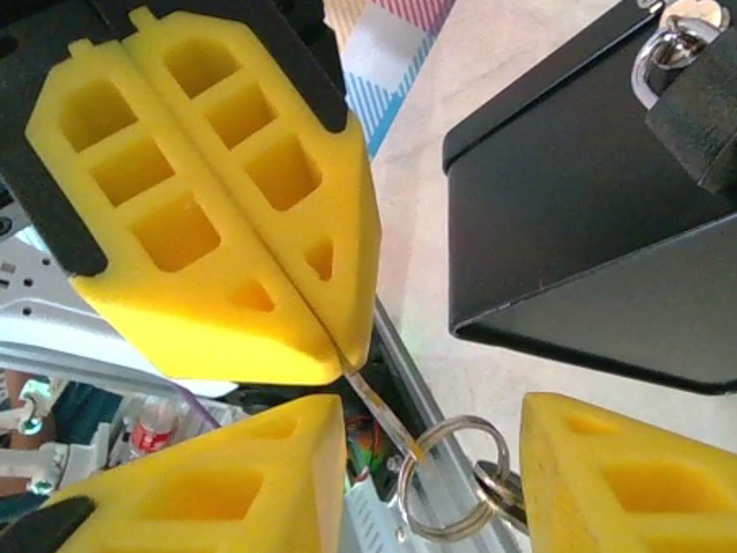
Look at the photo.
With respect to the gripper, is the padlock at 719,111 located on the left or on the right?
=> The answer is right.
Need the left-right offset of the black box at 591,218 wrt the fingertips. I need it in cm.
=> Estimate: 4.9 cm right.
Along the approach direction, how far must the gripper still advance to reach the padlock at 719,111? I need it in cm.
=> Something like 7.2 cm.
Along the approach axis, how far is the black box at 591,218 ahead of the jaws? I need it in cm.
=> 9.8 cm ahead.
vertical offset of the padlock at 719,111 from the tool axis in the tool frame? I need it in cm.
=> I'd say 2.3 cm up.
